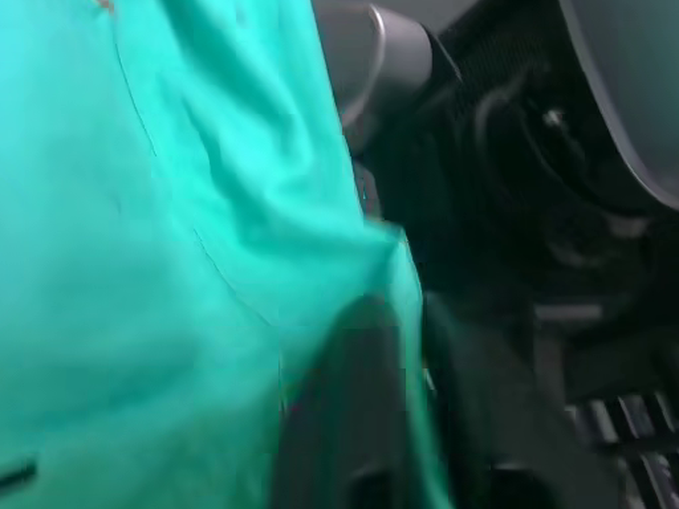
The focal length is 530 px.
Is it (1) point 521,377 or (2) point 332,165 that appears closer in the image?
(1) point 521,377

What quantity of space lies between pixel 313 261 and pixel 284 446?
0.153ft

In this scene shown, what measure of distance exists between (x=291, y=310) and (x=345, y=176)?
0.036 metres

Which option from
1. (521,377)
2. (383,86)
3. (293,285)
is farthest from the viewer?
(383,86)

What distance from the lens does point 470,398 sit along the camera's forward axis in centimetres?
6.6

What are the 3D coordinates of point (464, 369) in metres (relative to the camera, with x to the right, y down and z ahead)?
(0.017, 0.016, 0.071)

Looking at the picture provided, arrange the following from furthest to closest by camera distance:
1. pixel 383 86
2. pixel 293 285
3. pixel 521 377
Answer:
pixel 383 86 → pixel 293 285 → pixel 521 377

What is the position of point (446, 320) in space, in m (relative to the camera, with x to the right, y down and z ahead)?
(0.017, 0.010, 0.082)

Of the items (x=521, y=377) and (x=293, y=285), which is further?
(x=293, y=285)

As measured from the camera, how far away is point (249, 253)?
10.9 cm

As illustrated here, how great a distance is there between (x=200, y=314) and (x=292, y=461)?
4.1 cm

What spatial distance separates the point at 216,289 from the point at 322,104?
52mm

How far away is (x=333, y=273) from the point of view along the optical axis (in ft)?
0.350

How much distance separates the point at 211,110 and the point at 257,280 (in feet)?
0.138

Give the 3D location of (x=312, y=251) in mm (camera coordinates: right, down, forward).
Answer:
(-5, -1, 108)

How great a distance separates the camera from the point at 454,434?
66 millimetres

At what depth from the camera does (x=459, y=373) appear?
7.1 centimetres

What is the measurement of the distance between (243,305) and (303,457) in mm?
43

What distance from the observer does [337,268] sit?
0.107m

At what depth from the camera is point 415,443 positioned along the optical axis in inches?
2.78

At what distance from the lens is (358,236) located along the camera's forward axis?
0.352ft

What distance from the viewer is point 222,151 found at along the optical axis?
117 mm

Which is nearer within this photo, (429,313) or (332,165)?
(429,313)
